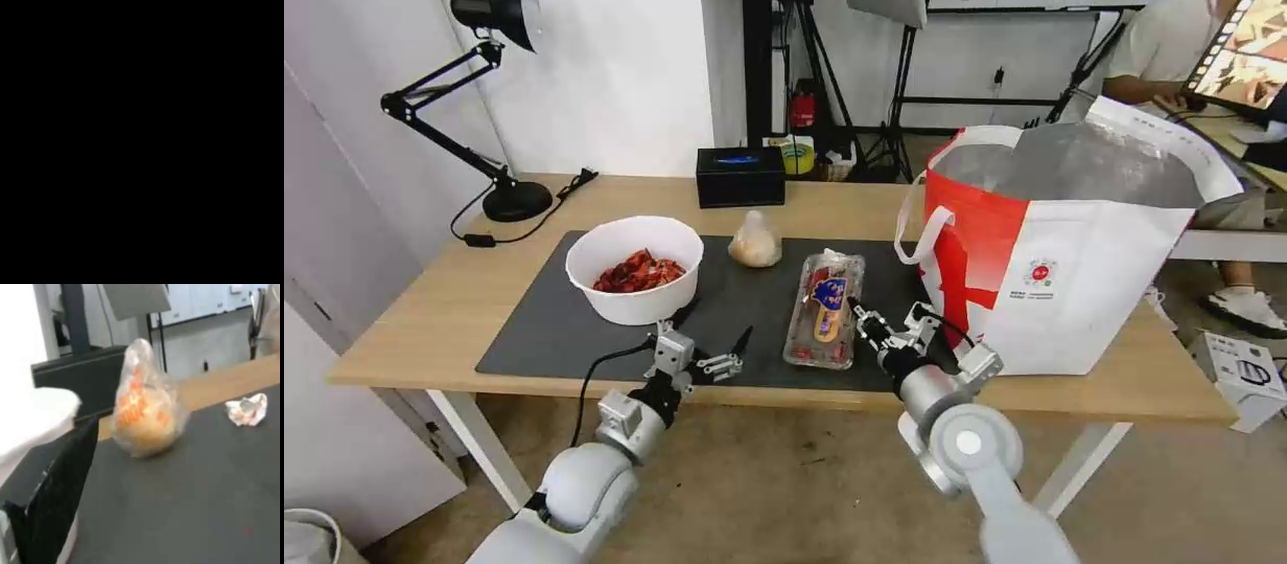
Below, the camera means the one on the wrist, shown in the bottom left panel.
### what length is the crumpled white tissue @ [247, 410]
0.057 m.

